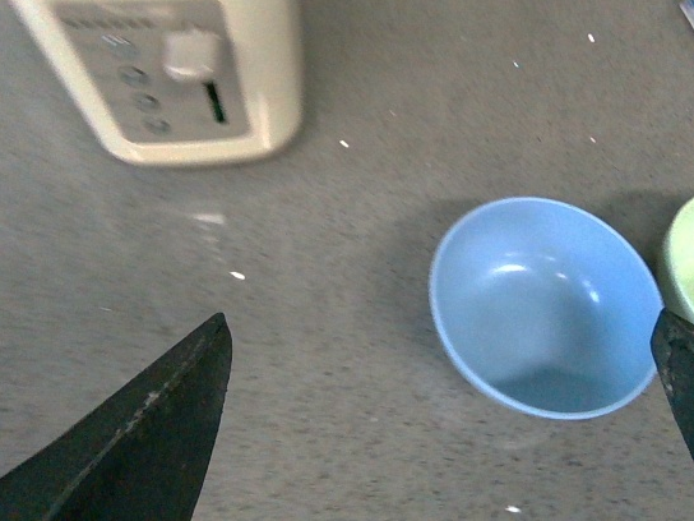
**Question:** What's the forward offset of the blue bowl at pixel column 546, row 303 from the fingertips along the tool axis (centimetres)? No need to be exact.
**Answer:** About 21 cm.

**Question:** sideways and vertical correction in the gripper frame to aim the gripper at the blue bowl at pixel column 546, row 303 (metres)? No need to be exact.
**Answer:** Right: 0.11 m, then down: 0.16 m.

